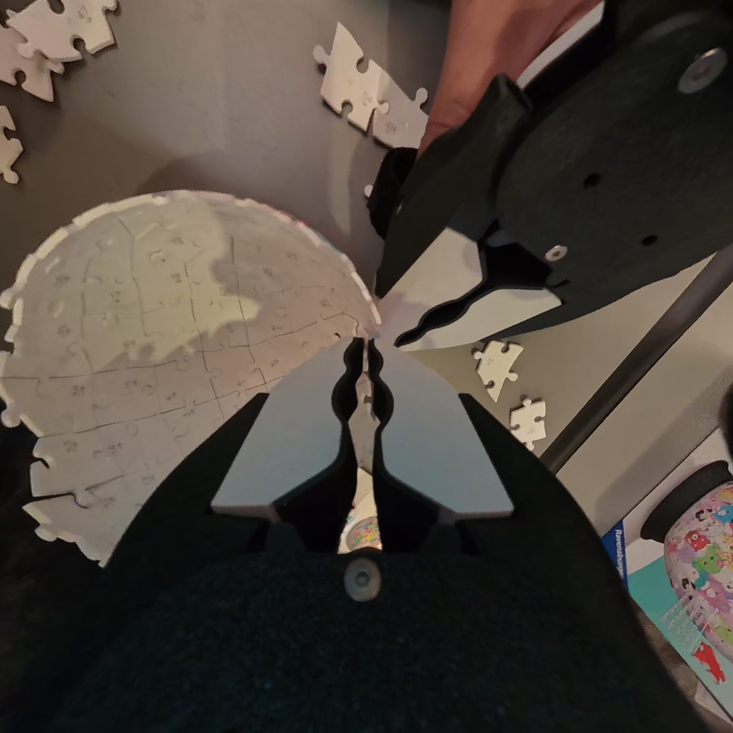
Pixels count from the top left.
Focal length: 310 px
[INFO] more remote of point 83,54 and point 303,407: Point 83,54.
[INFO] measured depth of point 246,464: 7.2 cm.
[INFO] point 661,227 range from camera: 8.2 cm.
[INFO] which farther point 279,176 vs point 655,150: Point 279,176.
